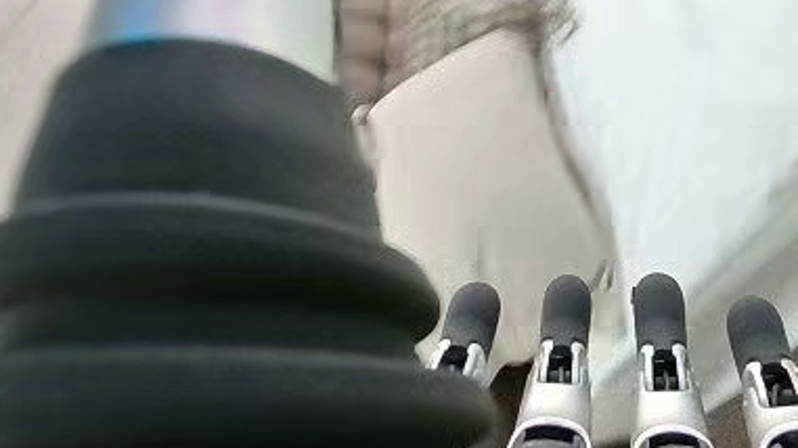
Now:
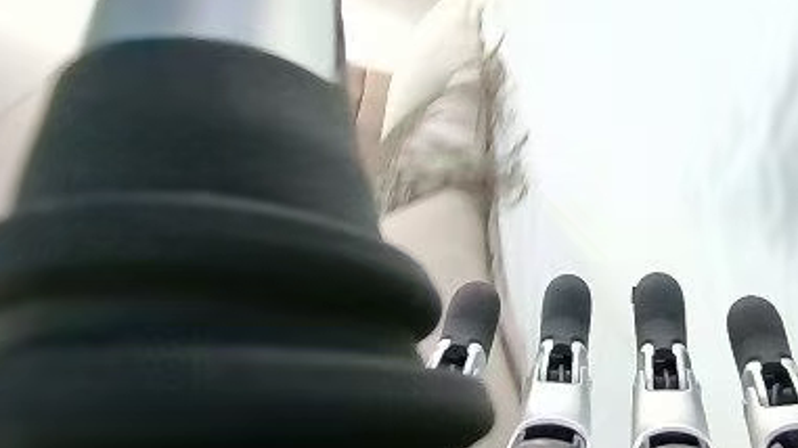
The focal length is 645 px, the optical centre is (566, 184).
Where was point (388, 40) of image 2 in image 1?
out of view
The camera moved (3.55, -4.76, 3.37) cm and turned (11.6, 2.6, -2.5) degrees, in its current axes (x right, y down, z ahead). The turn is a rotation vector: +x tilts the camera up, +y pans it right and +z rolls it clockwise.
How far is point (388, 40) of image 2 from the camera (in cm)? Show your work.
Match in image 1: out of view, so can't triangulate
Depth ~ 245.6 cm
